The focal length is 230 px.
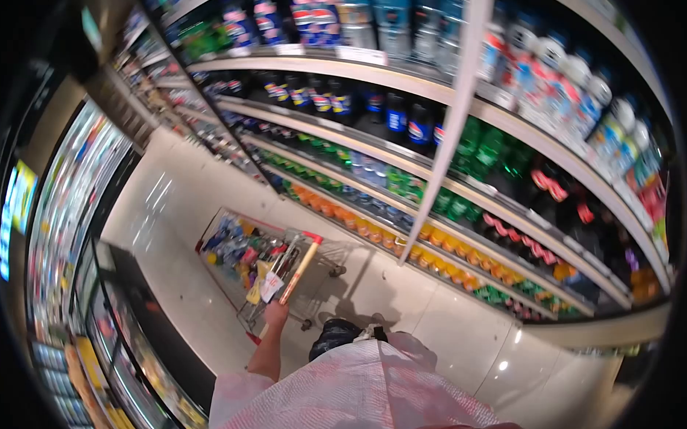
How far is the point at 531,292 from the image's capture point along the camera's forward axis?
0.891 metres

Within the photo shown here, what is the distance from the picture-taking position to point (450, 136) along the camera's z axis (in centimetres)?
38.9

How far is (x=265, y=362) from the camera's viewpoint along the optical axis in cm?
44.2

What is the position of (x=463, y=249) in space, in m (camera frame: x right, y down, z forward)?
(0.636, 0.187, 1.066)

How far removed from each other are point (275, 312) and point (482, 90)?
2.818 feet

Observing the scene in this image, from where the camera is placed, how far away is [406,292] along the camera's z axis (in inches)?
64.63

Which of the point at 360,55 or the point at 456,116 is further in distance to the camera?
the point at 360,55

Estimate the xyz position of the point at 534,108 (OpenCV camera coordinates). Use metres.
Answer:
(0.365, -0.201, 0.275)

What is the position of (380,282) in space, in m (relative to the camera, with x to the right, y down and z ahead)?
(0.281, 0.521, 1.662)

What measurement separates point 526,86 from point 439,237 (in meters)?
0.907

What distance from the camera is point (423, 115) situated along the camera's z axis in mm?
508

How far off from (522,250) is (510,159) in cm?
41.0

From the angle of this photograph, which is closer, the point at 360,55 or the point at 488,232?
the point at 360,55

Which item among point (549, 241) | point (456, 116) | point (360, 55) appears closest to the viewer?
point (456, 116)

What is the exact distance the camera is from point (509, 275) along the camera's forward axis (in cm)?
90.3

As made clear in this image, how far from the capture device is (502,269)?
929 mm

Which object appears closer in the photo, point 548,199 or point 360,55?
point 360,55

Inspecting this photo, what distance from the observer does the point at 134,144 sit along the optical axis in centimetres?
324.4

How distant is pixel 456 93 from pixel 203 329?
230.2cm

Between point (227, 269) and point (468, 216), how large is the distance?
4.138ft

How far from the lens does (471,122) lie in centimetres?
44.8

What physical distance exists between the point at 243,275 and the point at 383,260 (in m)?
1.043

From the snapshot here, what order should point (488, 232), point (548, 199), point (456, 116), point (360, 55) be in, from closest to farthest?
point (456, 116), point (360, 55), point (548, 199), point (488, 232)
